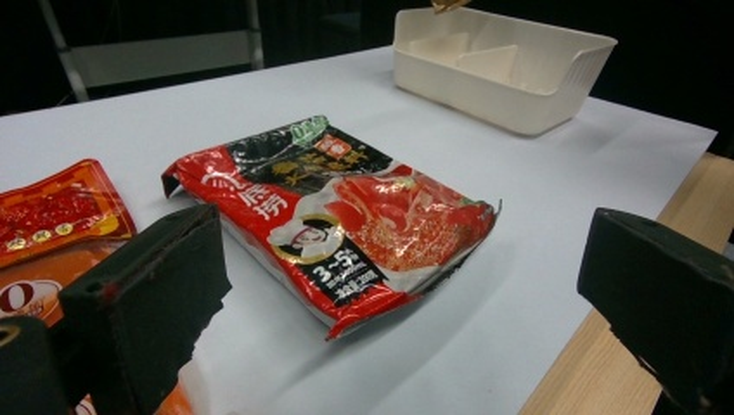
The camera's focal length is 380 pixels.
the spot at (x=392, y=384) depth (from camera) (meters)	0.178
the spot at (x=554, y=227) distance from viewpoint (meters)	0.286
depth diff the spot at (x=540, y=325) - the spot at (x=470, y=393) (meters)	0.034
